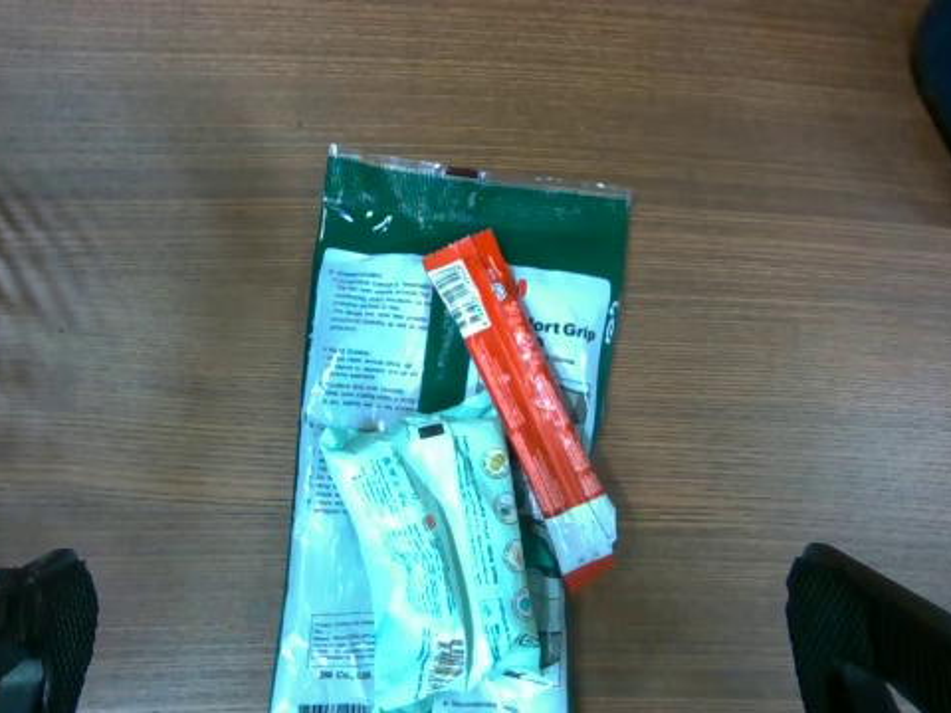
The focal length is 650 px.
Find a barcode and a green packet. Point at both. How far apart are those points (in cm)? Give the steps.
Barcode: at (450, 278), depth: about 27.4 cm
Green packet: at (389, 369), depth: about 28.2 cm
Gap across the image: about 4.7 cm
Depth gap = 28.2 - 27.4 = 0.8 cm
Distance = sqrt(gap across the image^2 + depth gap^2) = sqrt(4.7^2 + 0.8^2) = 4.8 cm
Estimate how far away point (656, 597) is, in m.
0.30
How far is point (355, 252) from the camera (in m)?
0.29
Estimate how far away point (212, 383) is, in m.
0.29
